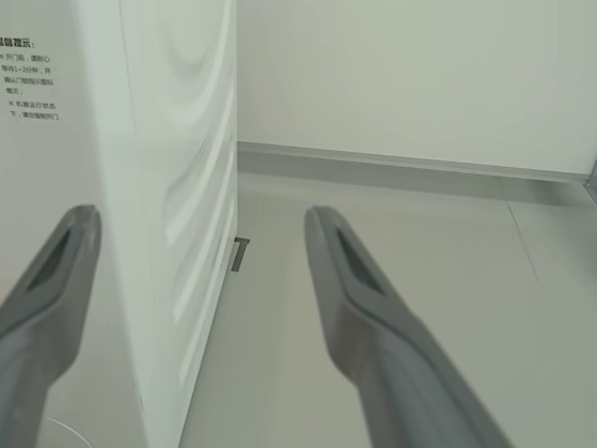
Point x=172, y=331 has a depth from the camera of 49.4 centimeters.
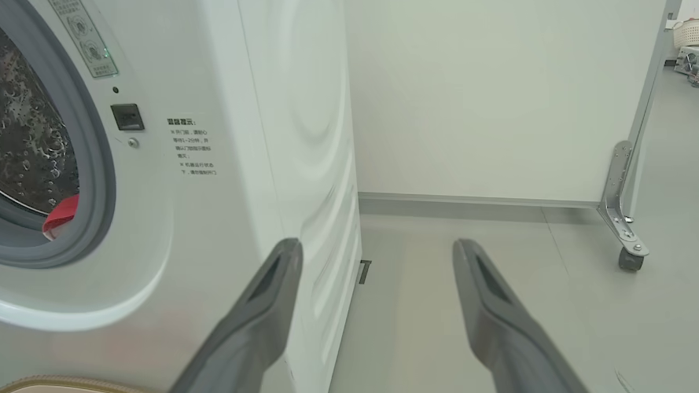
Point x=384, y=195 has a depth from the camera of 102.1 centimeters.
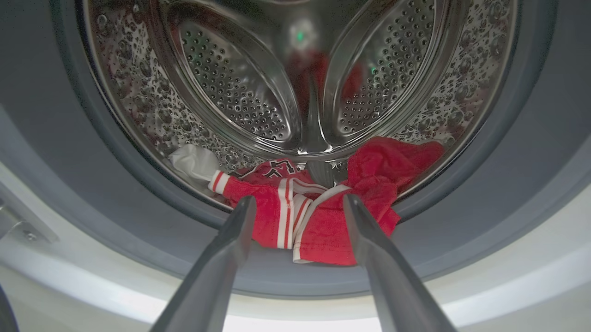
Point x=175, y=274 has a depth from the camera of 20.4 centimeters.
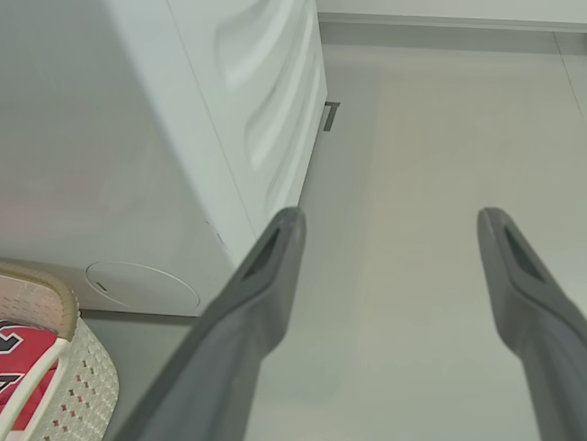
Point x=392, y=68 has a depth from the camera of 89.3 centimeters.
